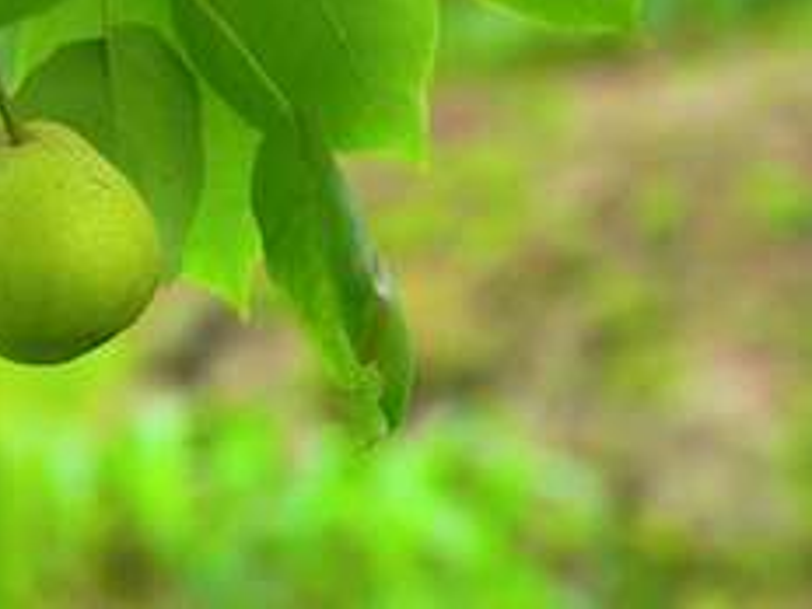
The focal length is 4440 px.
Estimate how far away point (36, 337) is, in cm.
121.0
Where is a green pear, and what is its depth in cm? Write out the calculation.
Pixel: (50, 250)
Edge pixels: (50, 362), (54, 124)
Apparent size = √((54 - 50)² + (362 - 124)²) = 238 px
Actual size ≈ 6.5 cm
Distance from the camera = focal length × actual size / apparent size = 4440 × 6.5 / 238 = 121.3 cm
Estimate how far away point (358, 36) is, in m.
1.360
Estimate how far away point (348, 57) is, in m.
1.361
